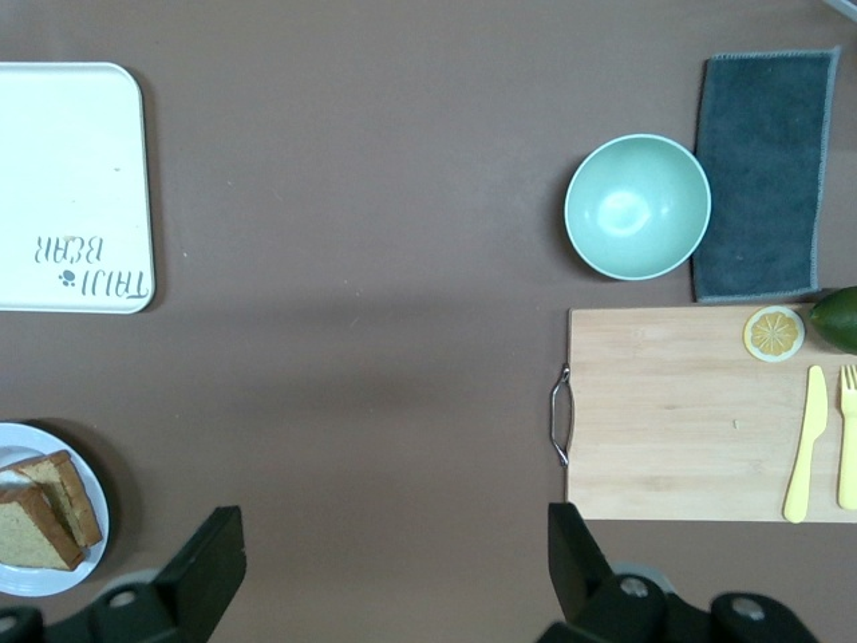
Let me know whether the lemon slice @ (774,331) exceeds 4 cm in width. Yes
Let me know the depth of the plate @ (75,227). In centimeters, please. Approximately 57.6 cm
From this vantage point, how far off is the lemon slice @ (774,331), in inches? Approximately 20.7 in
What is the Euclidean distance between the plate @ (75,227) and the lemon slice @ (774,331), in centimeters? Approximately 76.1 cm
